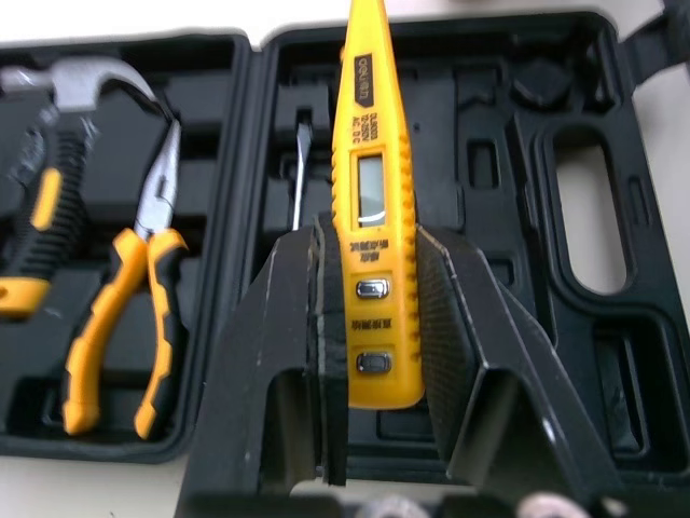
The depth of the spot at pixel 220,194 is 213 mm.
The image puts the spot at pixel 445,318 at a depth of 67 mm.
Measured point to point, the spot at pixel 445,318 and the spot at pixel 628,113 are 198 mm apart.
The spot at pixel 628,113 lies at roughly 203 mm from the camera.
